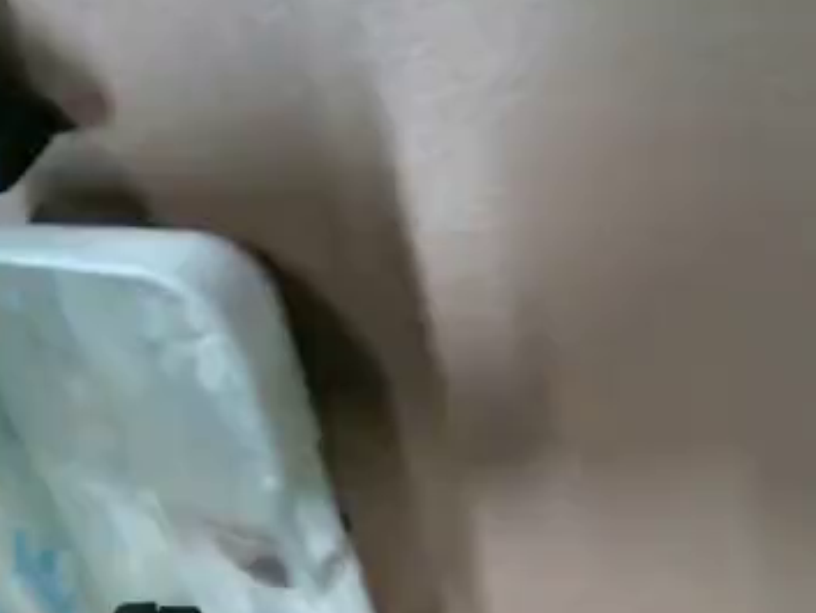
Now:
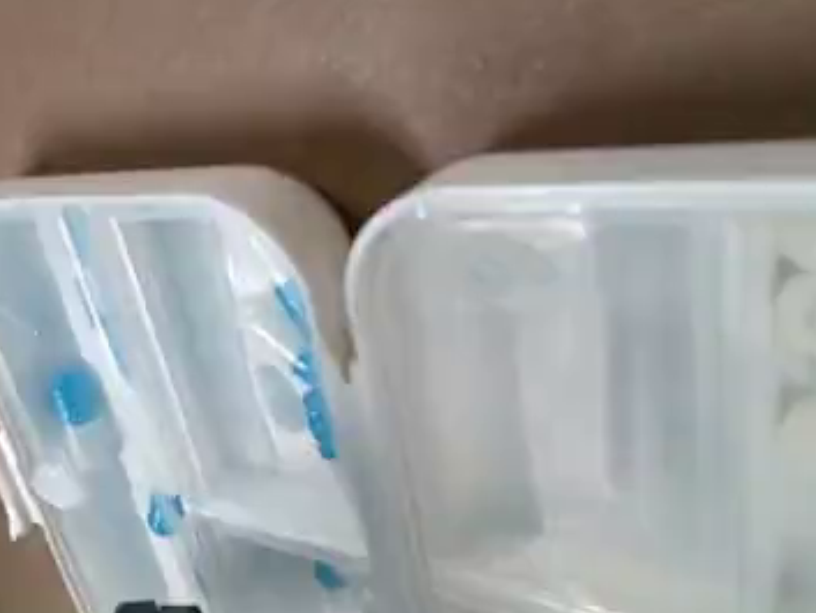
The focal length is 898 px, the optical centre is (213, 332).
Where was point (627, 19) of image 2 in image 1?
[54, 157]
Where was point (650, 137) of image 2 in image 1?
[81, 213]
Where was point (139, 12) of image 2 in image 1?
out of view
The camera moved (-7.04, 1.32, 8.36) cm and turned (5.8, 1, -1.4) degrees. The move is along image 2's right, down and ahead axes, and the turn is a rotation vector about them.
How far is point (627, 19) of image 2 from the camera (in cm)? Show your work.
In image 1: (54, 157)
Lens distortion: small
Without the rotation = (54, 157) rotated by (-5.8, -1, 1.4) degrees = (43, 245)
Shift in x = 43 - 627 = -584 px
Pixels from centre = 43 - 213 = -170 px
Depth = (focal length * move right - pixels from centre * move ahead) / shift = (898 * (-7.04) - (-170) * 8.36) / (-584) = (-6321.92 - (-1421.2)) / (-584) = -4900.72 / (-584) = 8.4 cm
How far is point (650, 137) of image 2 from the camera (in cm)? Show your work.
In image 1: (81, 213)
Lens distortion: small
Without the rotation = (81, 213) rotated by (-5.8, -1, 1.4) degrees = (68, 301)
Shift in x = 68 - 650 = -582 px
Pixels from centre = 68 - 213 = -145 px
Depth = (focal length * move right - pixels from centre * move ahead) / shift = (898 * (-7.04) - (-145) * 8.36) / (-582) = (-6321.92 - (-1212.2)) / (-582) = -5109.72 / (-582) = 8.8 cm
